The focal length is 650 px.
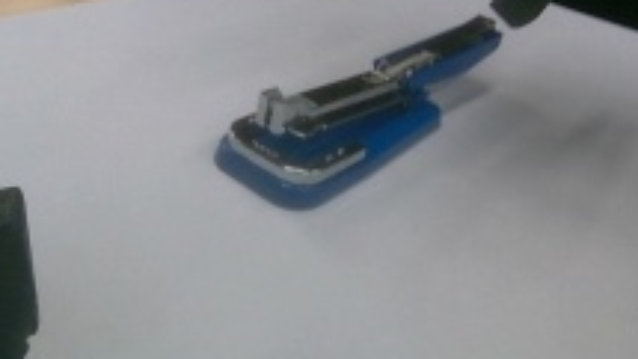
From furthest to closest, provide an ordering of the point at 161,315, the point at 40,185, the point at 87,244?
1. the point at 40,185
2. the point at 87,244
3. the point at 161,315

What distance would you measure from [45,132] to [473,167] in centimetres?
21.1

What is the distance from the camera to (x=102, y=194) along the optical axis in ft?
0.865

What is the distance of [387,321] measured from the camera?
0.233m

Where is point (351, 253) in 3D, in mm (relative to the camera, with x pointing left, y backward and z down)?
(-13, -260, 30)

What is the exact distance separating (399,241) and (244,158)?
0.076 metres

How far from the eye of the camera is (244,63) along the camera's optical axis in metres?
0.392

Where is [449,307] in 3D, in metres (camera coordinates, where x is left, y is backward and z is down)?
(-0.048, -0.246, 0.048)

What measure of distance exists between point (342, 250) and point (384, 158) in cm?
7.1

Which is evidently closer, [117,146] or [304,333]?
[304,333]

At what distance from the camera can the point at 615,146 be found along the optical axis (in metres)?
0.389

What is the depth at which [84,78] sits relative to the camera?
0.342m

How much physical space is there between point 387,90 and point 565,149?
113mm

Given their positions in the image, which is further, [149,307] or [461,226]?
[461,226]

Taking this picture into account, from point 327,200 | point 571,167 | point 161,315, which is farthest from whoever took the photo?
point 571,167

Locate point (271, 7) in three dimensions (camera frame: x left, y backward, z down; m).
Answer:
(0.037, -0.485, -0.130)

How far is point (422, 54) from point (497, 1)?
0.076 m

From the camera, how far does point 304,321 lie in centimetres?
22.5

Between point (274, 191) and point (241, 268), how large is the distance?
46 millimetres

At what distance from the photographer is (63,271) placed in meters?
0.223

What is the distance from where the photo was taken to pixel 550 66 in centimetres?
48.3

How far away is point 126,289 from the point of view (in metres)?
0.222

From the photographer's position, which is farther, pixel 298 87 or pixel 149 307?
pixel 298 87
